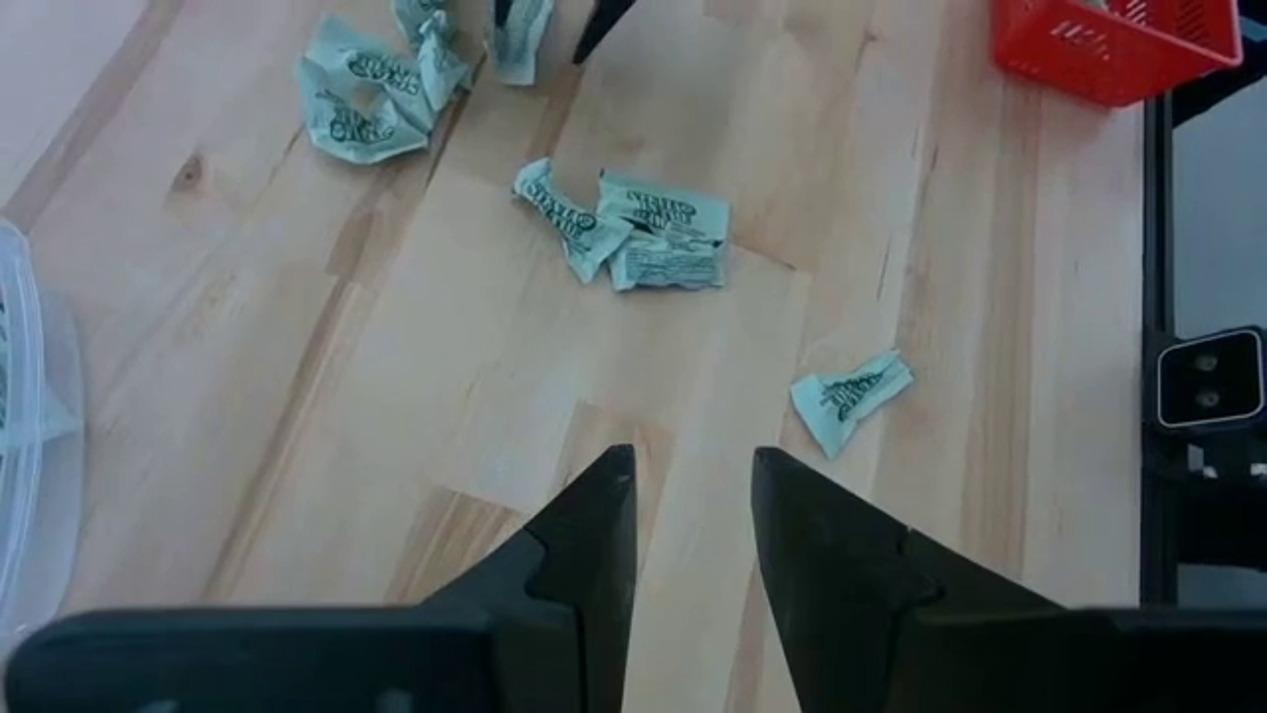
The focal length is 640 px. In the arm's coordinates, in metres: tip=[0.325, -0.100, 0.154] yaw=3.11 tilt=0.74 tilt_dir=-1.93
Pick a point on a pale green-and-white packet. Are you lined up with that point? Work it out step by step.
Pale green-and-white packet: at (838, 399)
Going straight down, the gripper lands at: (557, 539)
Error right in the picture ≈ 0.118 m
Error up in the picture ≈ 0.061 m
Picture right, in the arm's axes = (cos(yaw), sin(yaw)) = (cos(3.11), sin(3.11)) = (-1.000, 0.032)
Picture up, in the arm's axes = (-sin(yaw), cos(yaw)) = (-0.032, -1.000)
Move = error right · picture right + error up · picture up = 0.118 · (-1.000, 0.032) + 0.061 · (-0.032, -1.000) = (-0.120, -0.057) m
New position = tip + move = (0.325, -0.100) + (-0.120, -0.057) = (0.205, -0.157) m
Distance to move = √((-0.120)² + (-0.057)²) = 0.133 m
Lined up (within 0.02 m)? 0.133 ≥ 0.02, so no
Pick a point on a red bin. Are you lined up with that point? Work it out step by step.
Red bin: at (1115, 50)
Going straight down, the gripper lands at: (557, 539)
Error right in the picture ≈ 0.273 m
Error up in the picture ≈ 0.249 m
Picture right, in the arm's axes = (cos(yaw), sin(yaw)) = (cos(3.11), sin(3.11)) = (-1.000, 0.032)
Picture up, in the arm's axes = (-sin(yaw), cos(yaw)) = (-0.032, -1.000)
Move = error right · picture right + error up · picture up = 0.273 · (-1.000, 0.032) + 0.249 · (-0.032, -1.000) = (-0.281, -0.240) m
New position = tip + move = (0.325, -0.100) + (-0.281, -0.240) = (0.044, -0.340) m
Distance to move = √((-0.281)² + (-0.240)²) = 0.370 m
Lined up (within 0.02 m)? 0.370 ≥ 0.02, so no
